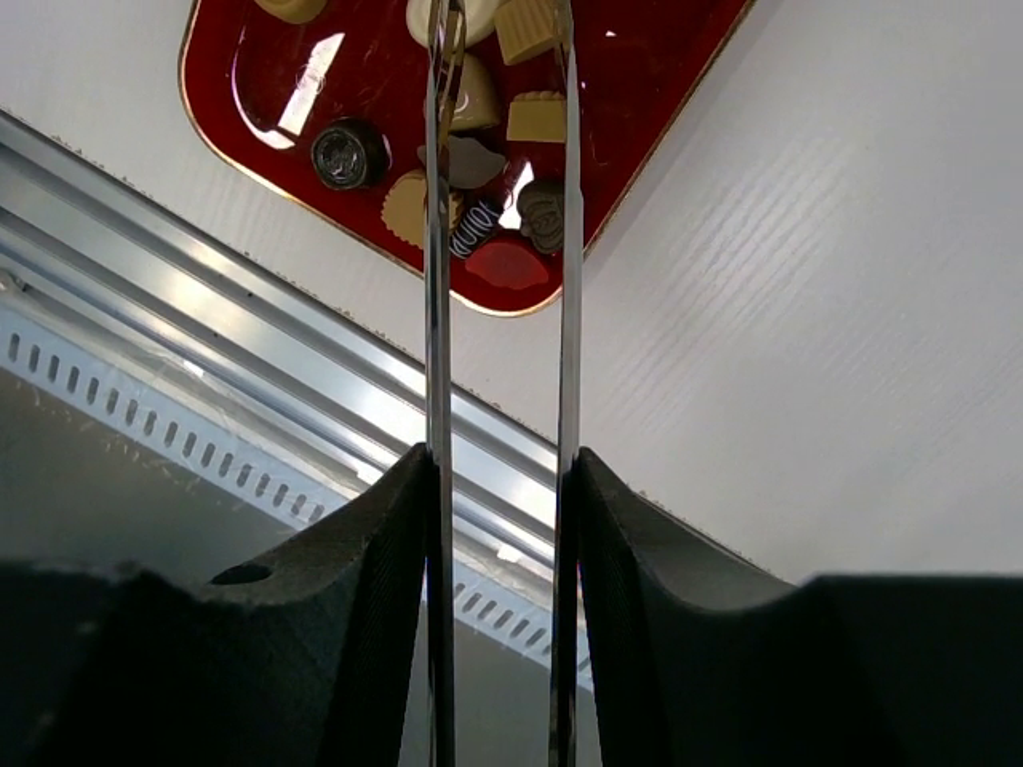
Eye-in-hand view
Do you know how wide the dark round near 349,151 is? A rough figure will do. Around 28 mm.
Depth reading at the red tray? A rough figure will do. Around 221 mm.
